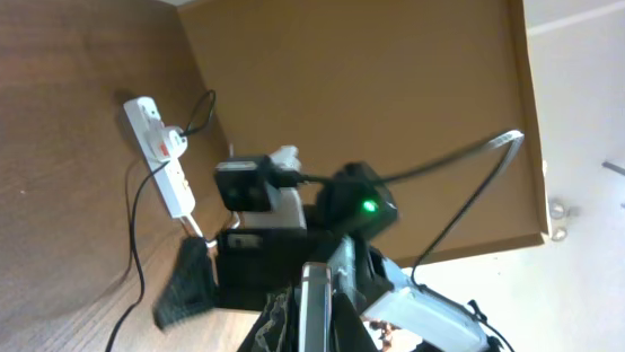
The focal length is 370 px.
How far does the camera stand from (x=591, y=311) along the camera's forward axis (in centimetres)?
270.6

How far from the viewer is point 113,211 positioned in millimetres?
485

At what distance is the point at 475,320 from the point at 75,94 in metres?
0.592

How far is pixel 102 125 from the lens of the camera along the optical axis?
51.0 centimetres

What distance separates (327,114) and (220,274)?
0.687m

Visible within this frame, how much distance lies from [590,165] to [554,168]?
20.9 cm

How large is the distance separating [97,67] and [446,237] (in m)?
0.910

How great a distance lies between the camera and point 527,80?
2.832 feet

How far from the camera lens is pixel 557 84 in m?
2.033

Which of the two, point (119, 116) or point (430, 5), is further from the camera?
point (430, 5)

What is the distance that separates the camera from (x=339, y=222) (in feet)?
1.162

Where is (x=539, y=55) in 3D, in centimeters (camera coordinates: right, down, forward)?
(125.4, -66.3, 199.6)

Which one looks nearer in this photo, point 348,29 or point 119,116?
point 119,116

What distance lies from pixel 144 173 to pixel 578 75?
2322 millimetres

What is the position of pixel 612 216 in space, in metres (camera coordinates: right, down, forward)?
(2.052, 0.275, 2.451)

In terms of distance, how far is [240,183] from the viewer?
284mm

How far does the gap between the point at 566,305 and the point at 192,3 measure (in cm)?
319.0

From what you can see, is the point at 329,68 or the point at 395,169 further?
the point at 395,169

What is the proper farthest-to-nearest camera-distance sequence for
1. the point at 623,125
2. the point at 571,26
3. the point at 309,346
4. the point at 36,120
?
1. the point at 623,125
2. the point at 571,26
3. the point at 36,120
4. the point at 309,346

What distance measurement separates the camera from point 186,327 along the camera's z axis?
579mm

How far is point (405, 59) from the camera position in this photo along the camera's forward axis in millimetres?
895

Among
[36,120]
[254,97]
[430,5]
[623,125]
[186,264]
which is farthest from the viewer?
[623,125]

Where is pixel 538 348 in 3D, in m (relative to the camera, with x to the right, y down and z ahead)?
(1.819, 1.384, 2.872)
